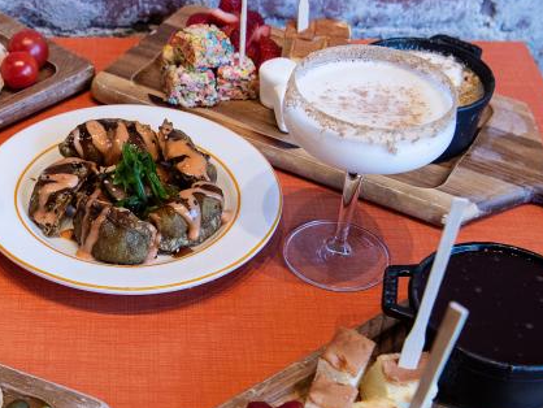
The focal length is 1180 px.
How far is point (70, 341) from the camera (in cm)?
79.2
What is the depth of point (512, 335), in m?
0.703
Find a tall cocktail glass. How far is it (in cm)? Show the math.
Location: (361, 140)
Opposite edges: (325, 289), (385, 47)
Span in the image = √((385 − 325)² + (289 − 47)²) = 249 px
Actual span ≈ 16.7 cm
Distance from the camera = focal length × actual span / span in the image = 1180 × 16.7 / 249 = 79.1 cm
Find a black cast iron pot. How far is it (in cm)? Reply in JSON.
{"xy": [511, 324], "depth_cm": 71.0}
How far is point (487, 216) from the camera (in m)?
0.880
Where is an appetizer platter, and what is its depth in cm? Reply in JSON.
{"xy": [409, 192], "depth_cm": 87.8}
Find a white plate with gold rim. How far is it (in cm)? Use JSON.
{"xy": [112, 277], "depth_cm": 79.4}
